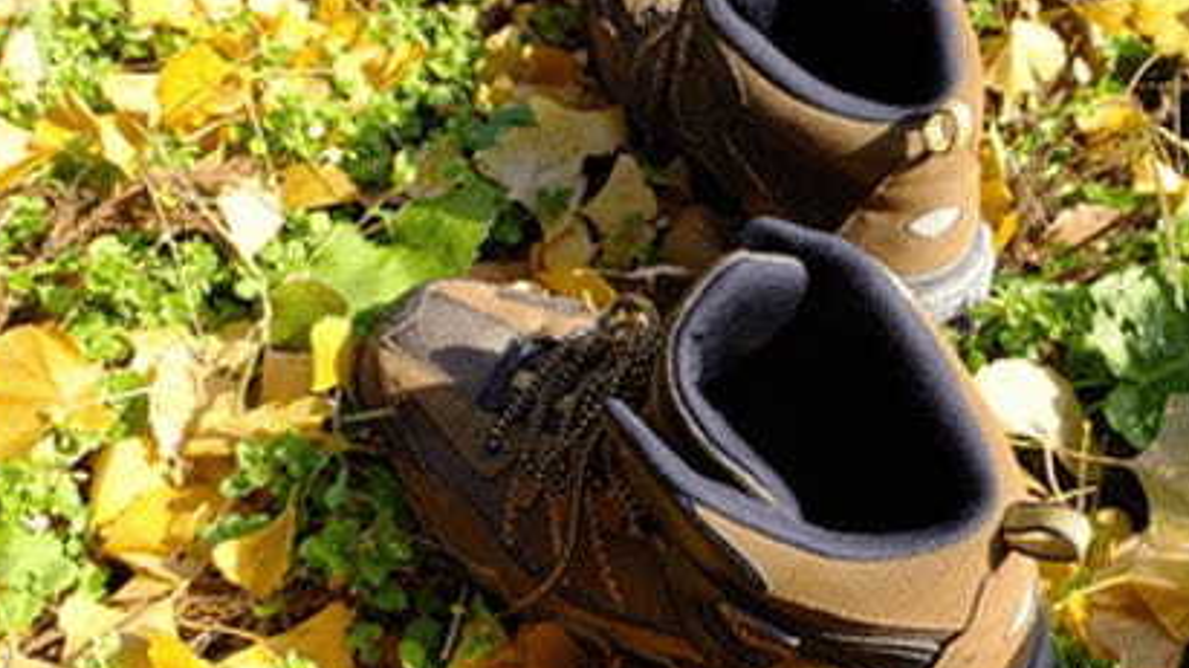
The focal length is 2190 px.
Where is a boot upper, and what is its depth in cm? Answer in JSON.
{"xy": [811, 70], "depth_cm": 91.6}
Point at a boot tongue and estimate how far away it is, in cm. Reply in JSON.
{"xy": [718, 357], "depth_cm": 74.2}
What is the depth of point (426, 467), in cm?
81.9
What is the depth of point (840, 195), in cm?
85.4
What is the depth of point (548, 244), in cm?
94.4
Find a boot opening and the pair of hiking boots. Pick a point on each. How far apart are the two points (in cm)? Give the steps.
Boot opening: pixel (834, 397), depth ≈ 76.5 cm
Pair of hiking boots: pixel (768, 368), depth ≈ 77.2 cm
Gap across the image ≈ 2.5 cm
Depth gap = 77.2 - 76.5 = 0.7 cm
Straight-line distance = √(gap across the image² + depth gap²) = √(2.5² + 0.7²) = 2.6 cm
